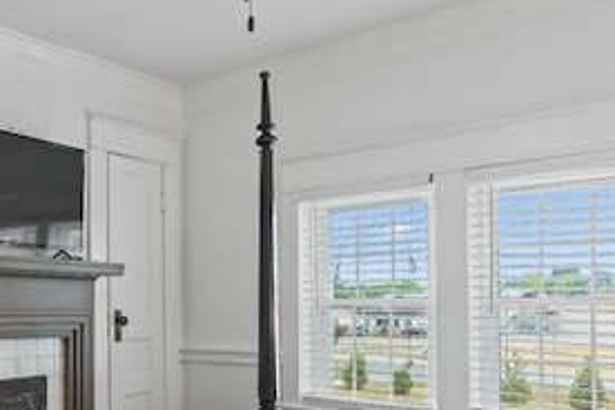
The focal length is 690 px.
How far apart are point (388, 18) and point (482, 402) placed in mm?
1898

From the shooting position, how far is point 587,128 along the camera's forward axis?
10.7 feet

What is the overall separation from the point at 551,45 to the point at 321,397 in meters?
2.00

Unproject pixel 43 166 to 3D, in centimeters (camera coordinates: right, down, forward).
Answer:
(-137, -21, 349)

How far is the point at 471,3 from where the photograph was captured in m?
3.59

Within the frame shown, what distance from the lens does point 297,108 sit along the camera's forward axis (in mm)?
4069

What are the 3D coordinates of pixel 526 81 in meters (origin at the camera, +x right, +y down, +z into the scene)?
(0.94, -0.52, 3.47)

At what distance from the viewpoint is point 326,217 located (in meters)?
3.95

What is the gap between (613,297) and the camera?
316 centimetres

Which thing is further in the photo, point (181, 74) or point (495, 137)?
point (181, 74)

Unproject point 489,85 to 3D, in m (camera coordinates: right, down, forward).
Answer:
(0.80, -0.52, 3.55)

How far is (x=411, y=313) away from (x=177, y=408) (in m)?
1.64

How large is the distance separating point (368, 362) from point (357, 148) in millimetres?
1122

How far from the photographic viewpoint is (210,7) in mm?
3427

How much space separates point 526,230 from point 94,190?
225 cm

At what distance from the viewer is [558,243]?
10.9ft

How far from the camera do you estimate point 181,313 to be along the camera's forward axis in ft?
14.3

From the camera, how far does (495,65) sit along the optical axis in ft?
11.7

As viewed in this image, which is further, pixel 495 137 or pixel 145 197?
pixel 145 197

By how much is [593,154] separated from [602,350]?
83 centimetres
